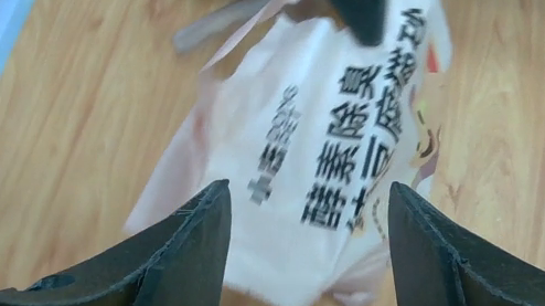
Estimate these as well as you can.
After a 15 centimeters push forward along its pointing axis, is the end effector still shy of the bag near <306, 127>?
(A) Yes
(B) No
=> (B)
